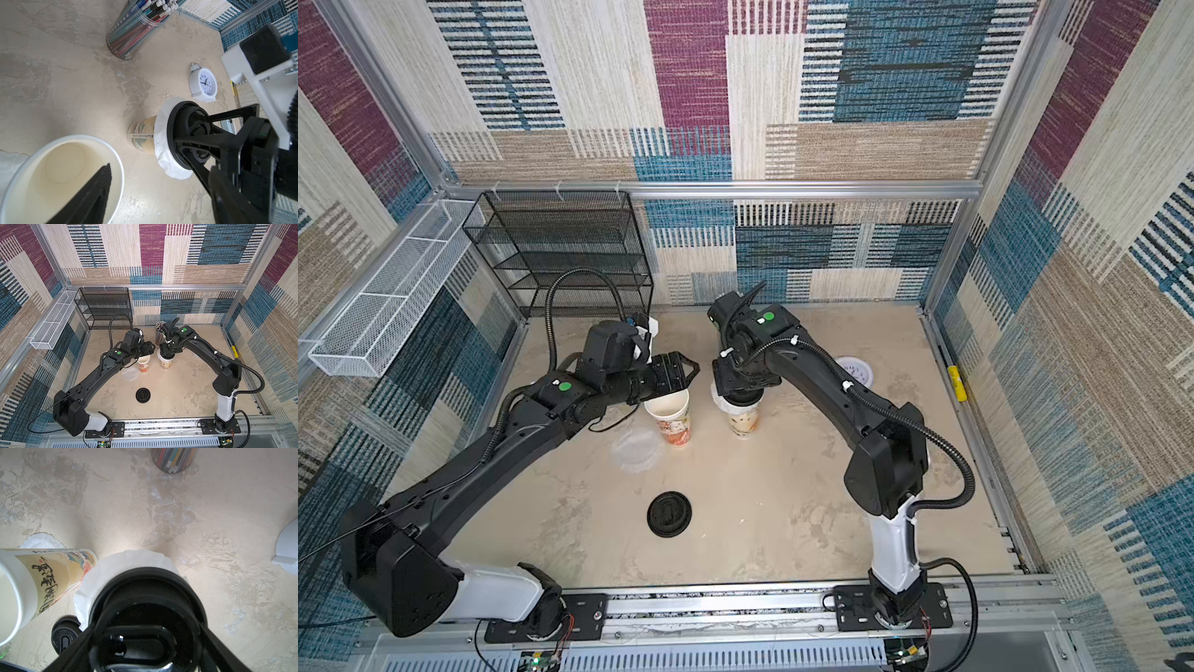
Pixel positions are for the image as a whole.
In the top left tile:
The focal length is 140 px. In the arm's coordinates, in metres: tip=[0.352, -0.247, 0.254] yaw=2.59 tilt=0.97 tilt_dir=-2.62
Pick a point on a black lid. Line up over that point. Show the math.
Black lid: pixel (181, 133)
Where the gripper would land: (123, 164)
Error right in the picture ≈ 0.073 m
Error up in the picture ≈ 0.033 m
Picture right, in the arm's axes = (cos(yaw), sin(yaw)) = (cos(2.59), sin(2.59)) = (-0.852, 0.524)
Picture up, in the arm's axes = (-sin(yaw), cos(yaw)) = (-0.524, -0.852)
Move = error right · picture right + error up · picture up = 0.073 · (-0.852, 0.524) + 0.033 · (-0.524, -0.852) = (-0.079, 0.010) m
Target = tip + move = (0.352, -0.247) + (-0.079, 0.010) = (0.273, -0.237) m
Length of the move = √((-0.079)² + 0.010²) = 0.080 m
Lined up already (within 0.02 m)? 0.080 ≥ 0.02, so no
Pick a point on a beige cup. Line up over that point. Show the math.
Beige cup: pixel (143, 134)
Where the gripper would land: (123, 164)
Error right in the picture ≈ 0.069 m
Error up in the picture ≈ 0.039 m
Picture right, in the arm's axes = (cos(yaw), sin(yaw)) = (cos(2.59), sin(2.59)) = (-0.852, 0.524)
Picture up, in the arm's axes = (-sin(yaw), cos(yaw)) = (-0.524, -0.852)
Move = error right · picture right + error up · picture up = 0.069 · (-0.852, 0.524) + 0.039 · (-0.524, -0.852) = (-0.079, 0.003) m
Target = tip + move = (0.352, -0.247) + (-0.079, 0.003) = (0.273, -0.244) m
Length of the move = √((-0.079)² + 0.003²) = 0.079 m
Lined up already (within 0.02 m)? 0.079 ≥ 0.02, so no
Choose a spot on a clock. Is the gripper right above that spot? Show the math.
Clock: pixel (204, 84)
Where the gripper would land: (123, 164)
Error right in the picture ≈ 0.329 m
Error up in the picture ≈ 0.214 m
Picture right, in the arm's axes = (cos(yaw), sin(yaw)) = (cos(2.59), sin(2.59)) = (-0.852, 0.524)
Picture up, in the arm's axes = (-sin(yaw), cos(yaw)) = (-0.524, -0.852)
Move = error right · picture right + error up · picture up = 0.329 · (-0.852, 0.524) + 0.214 · (-0.524, -0.852) = (-0.392, -0.010) m
Target = tip + move = (0.352, -0.247) + (-0.392, -0.010) = (-0.040, -0.257) m
Length of the move = √((-0.392)² + (-0.010)²) = 0.392 m
Lined up (within 0.02 m)? 0.392 ≥ 0.02, so no
